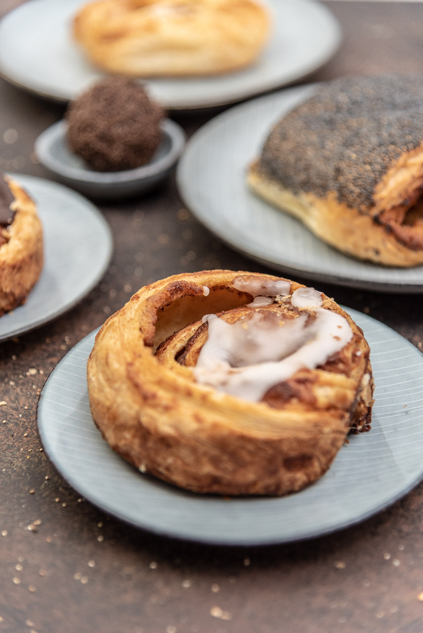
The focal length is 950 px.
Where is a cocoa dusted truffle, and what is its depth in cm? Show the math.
Location: (114, 125)
Opposite edges: (68, 130), (162, 117)
Size in the image = √((162 − 68)² + (130 − 117)²) = 95 px
Real size ≈ 5.4 cm
Depth = focal length × real size ÷ size in the image = 950 × 5.4 ÷ 95 = 54.0 cm
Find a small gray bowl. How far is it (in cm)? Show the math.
Location: (108, 179)
Opposite edges: (41, 162), (173, 164)
Size in the image = √((173 − 41)² + (164 − 162)²) = 132 px
Real size ≈ 7.6 cm
Depth = focal length × real size ÷ size in the image = 950 × 7.6 ÷ 132 = 54.7 cm
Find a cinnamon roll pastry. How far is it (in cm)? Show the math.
Location: (229, 382)
Opposite edges: (87, 377), (371, 387)
Size in the image = √((371 − 87)² + (387 − 377)²) = 284 px
Real size ≈ 10.8 cm
Depth = focal length × real size ÷ size in the image = 950 × 10.8 ÷ 284 = 36.1 cm
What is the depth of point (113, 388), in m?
0.368
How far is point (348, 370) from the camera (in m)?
0.366
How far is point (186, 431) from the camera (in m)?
0.353
